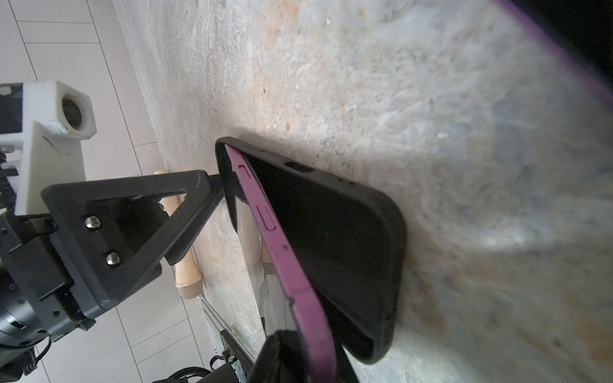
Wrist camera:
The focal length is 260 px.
| estimated depth of the point at (171, 50) | 26.1 cm |
| more remote of the point at (540, 357) and the point at (60, 61) | The point at (60, 61) |
| the point at (540, 357) ↔ the point at (443, 210) distance | 3.9 cm |
| sensor-to-point at (443, 210) distance | 7.4 cm |
| the point at (285, 291) depth (from camera) | 7.2 cm |
